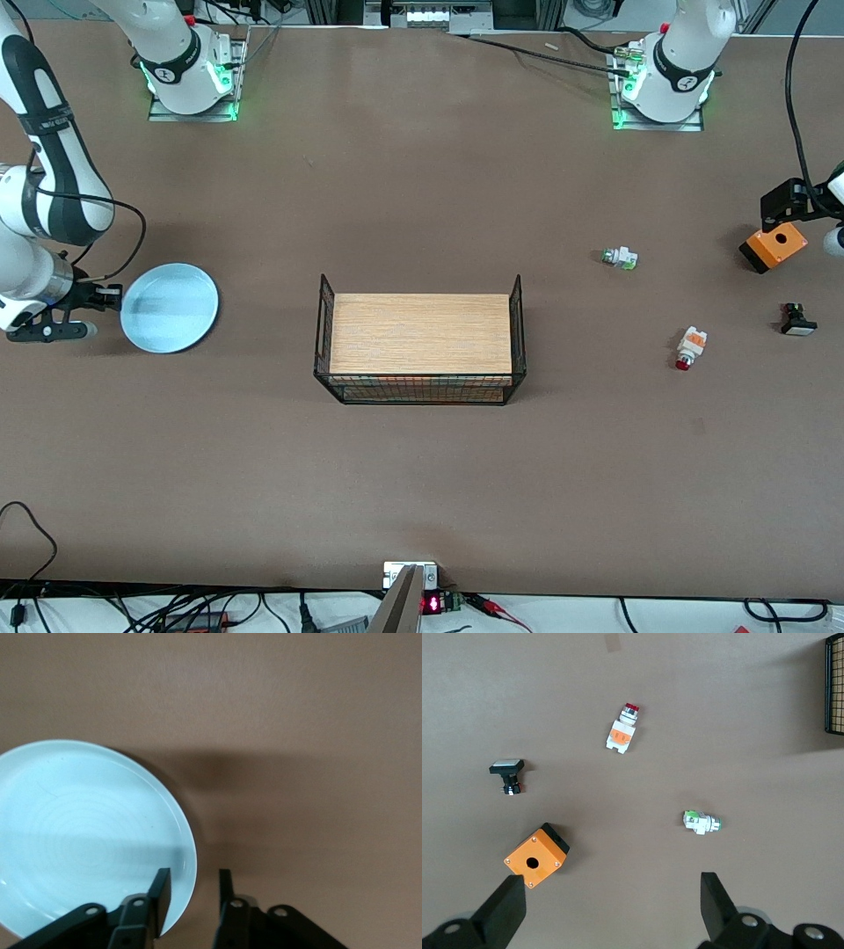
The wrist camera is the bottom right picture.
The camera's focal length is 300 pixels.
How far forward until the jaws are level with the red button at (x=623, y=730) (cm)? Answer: 33.8cm
